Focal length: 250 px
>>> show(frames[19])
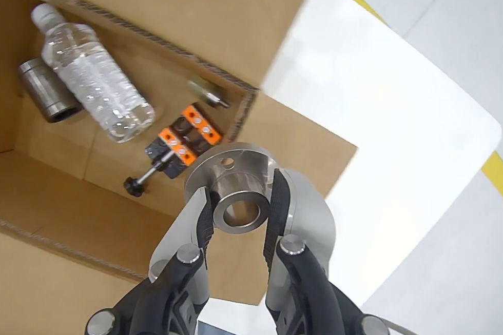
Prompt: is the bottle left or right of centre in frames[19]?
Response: left

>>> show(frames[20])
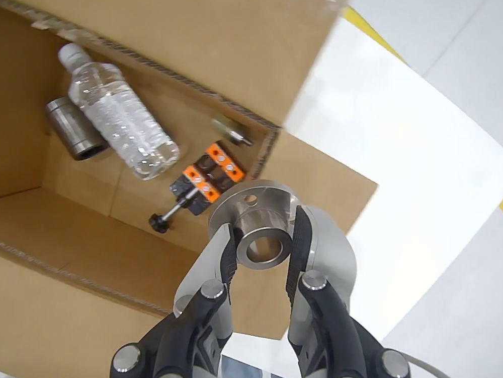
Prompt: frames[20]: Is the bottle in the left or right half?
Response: left

